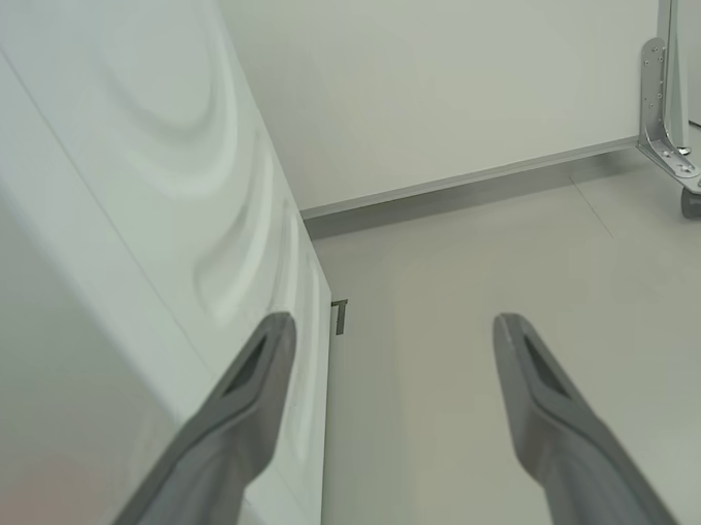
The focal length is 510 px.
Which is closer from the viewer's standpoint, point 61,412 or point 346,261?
point 61,412

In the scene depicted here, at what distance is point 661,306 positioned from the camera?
0.607 meters

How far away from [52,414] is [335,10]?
66.7cm

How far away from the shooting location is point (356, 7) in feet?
2.497

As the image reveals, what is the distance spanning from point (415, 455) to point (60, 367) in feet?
1.242

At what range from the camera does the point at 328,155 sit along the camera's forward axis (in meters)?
0.870

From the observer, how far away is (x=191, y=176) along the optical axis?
401mm

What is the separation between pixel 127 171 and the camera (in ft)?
1.036

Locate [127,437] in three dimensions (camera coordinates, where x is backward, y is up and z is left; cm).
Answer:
(-30.1, -10.6, 13.5)

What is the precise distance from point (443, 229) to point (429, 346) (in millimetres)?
307

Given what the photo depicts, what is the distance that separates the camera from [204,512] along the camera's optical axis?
6.1cm

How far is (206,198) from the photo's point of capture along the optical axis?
422mm

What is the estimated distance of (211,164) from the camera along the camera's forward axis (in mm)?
452

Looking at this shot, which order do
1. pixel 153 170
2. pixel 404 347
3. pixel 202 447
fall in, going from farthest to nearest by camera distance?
pixel 404 347 > pixel 153 170 > pixel 202 447

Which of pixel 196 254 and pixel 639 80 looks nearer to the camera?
pixel 196 254

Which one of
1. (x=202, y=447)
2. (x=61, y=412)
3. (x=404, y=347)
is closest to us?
(x=202, y=447)

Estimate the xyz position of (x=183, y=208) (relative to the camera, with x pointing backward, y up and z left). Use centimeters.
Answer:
(-37.4, 3.7, 11.9)

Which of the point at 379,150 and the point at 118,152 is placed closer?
the point at 118,152

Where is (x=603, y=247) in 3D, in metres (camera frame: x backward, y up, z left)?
(-0.740, 0.023, -0.372)

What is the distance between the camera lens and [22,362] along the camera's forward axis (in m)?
0.266

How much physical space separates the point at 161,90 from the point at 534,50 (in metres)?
0.601

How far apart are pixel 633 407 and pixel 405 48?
1.923ft

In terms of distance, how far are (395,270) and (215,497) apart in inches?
31.24
